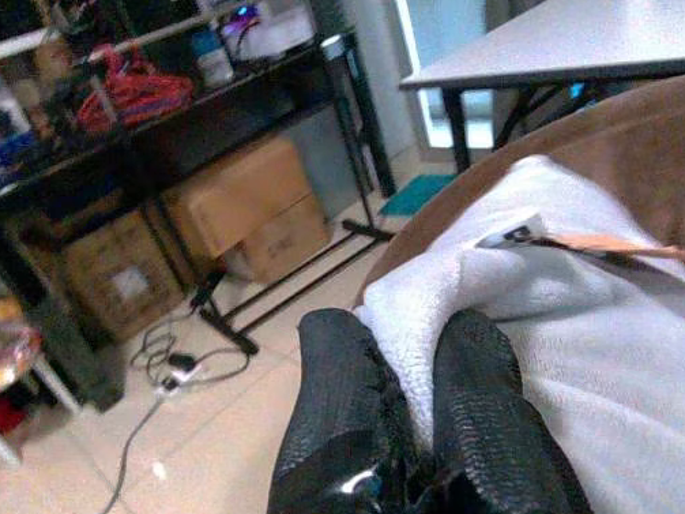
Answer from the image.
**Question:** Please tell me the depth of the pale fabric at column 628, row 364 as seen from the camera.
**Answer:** 4.2 in

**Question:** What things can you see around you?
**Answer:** Pale cloth, cardboard boxes, tables, cables, red hangers

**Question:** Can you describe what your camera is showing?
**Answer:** Two black gripper fingers are over a pale fluffy cloth on a brown surface, with cardboard boxes, cables and dark furniture in the tiled room beyond.

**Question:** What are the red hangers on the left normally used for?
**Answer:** Hanging up clothes

